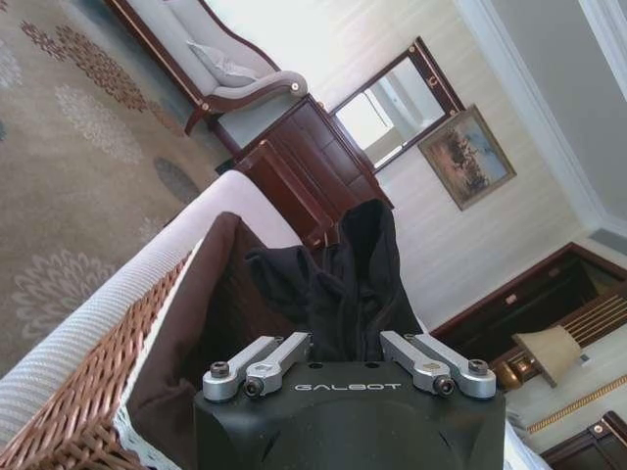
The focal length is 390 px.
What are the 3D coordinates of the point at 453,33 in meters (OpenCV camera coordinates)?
(1.162, -1.732, 3.223)

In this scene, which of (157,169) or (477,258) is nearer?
(157,169)

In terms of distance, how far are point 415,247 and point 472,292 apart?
82.6 cm

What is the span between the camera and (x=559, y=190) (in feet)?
12.186

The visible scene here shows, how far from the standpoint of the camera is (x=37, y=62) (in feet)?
5.332

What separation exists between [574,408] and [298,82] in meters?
2.920

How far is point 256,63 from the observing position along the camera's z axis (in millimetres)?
3141

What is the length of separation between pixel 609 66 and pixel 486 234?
1.763 metres

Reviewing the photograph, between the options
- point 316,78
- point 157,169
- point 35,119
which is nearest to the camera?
point 35,119

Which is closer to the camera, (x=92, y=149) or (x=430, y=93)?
(x=92, y=149)

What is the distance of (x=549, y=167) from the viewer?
3638mm

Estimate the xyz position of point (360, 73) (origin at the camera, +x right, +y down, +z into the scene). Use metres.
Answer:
(0.388, -1.422, 3.300)

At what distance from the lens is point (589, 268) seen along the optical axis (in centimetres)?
362.3

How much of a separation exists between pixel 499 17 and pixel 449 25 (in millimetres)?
388

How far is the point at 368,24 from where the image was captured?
3.174 metres

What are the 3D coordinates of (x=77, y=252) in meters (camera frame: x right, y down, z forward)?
(-0.721, 0.037, 1.171)

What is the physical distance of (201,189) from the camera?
2346 mm

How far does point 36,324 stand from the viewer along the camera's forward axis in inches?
35.99

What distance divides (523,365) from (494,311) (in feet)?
3.759

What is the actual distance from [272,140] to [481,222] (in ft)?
7.257

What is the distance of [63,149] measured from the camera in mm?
1416

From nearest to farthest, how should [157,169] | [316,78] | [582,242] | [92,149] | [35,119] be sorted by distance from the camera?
[35,119] < [92,149] < [157,169] < [316,78] < [582,242]

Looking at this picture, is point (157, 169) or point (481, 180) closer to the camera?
point (157, 169)
